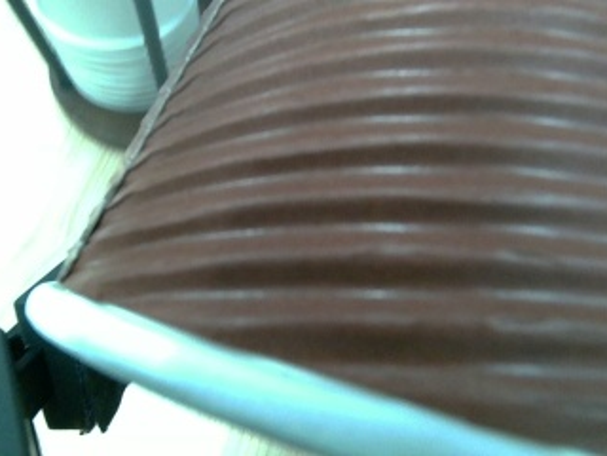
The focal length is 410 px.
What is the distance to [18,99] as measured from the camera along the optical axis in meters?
0.230

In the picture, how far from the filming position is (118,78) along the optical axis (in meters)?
0.197

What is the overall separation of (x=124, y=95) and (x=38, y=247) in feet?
0.287

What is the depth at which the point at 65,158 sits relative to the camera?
8.65 inches

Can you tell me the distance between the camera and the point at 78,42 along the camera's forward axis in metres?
0.179

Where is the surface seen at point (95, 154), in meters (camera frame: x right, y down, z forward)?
(-0.114, -0.040, 0.222)

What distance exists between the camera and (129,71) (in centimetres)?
19.4

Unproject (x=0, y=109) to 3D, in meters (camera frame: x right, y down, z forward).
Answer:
(-0.170, -0.067, 0.226)

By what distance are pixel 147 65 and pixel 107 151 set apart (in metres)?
0.057

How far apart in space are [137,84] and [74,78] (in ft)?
0.116

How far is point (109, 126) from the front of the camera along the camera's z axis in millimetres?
217

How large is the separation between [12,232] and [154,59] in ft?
0.375

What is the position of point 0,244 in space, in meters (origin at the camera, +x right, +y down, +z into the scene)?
(-0.149, 0.008, 0.199)

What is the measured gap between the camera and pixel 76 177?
0.710 feet

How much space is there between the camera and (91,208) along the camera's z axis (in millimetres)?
211

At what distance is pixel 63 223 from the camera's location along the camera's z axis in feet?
0.677
